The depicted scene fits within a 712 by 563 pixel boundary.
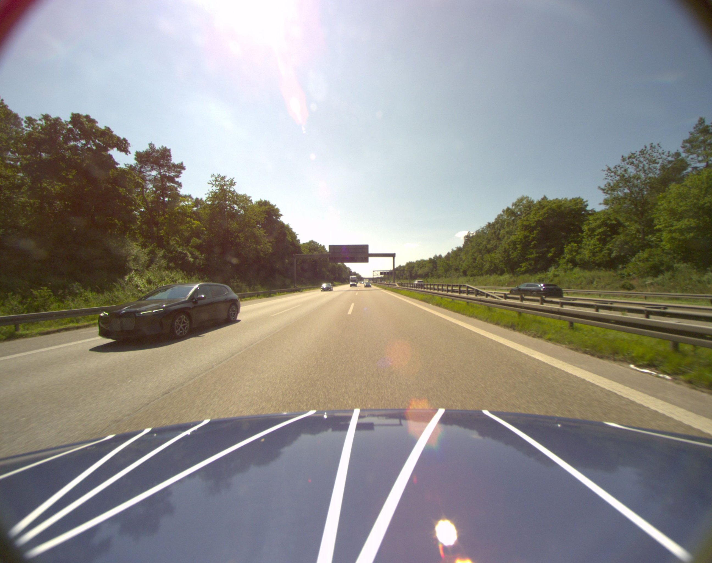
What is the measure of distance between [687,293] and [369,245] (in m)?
38.6

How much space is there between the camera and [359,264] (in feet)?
172

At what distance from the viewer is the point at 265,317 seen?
12366 mm

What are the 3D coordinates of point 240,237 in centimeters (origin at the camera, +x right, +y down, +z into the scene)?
(-1928, -775, 4134)

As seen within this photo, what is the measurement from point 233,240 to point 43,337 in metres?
34.1

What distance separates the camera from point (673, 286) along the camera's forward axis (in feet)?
73.4

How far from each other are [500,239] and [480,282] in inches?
531

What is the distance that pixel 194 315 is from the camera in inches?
318

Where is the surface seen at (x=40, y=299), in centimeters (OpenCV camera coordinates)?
(-1511, 72, 1193)

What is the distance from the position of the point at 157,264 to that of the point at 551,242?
178ft

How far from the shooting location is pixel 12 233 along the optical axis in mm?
13507

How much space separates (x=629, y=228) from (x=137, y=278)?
2212 inches

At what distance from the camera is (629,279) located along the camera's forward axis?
89.3 ft

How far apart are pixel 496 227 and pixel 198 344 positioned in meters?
71.4

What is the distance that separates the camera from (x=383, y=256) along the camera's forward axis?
4785cm

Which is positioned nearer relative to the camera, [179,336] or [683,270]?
[179,336]

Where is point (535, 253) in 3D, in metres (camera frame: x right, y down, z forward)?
(30.79, -5.34, 43.20)

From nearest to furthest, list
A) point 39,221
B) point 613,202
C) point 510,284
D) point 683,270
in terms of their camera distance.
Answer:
1. point 39,221
2. point 683,270
3. point 613,202
4. point 510,284

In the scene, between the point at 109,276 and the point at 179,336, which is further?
the point at 109,276

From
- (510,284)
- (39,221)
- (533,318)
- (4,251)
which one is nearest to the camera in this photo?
(533,318)

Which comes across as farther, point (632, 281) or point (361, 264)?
point (361, 264)

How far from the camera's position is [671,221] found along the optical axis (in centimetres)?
2438

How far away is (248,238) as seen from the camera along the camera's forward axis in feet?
120
